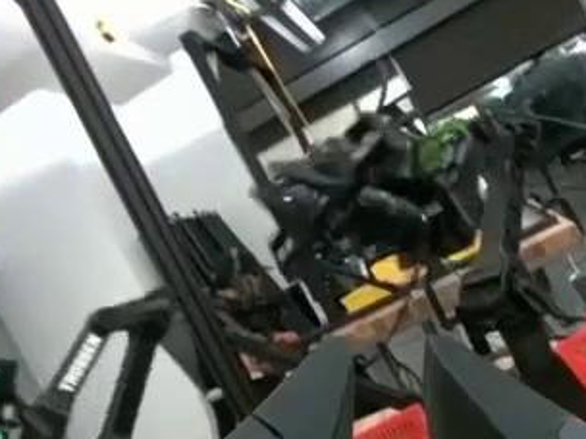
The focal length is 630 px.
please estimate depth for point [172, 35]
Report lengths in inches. 161.0 inches
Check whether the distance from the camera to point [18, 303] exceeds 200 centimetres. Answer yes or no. Yes
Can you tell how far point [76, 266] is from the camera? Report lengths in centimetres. 403.9 centimetres
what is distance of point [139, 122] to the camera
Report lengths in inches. 165.1 inches
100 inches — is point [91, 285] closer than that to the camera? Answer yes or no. No
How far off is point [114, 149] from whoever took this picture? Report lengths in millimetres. 816 millimetres
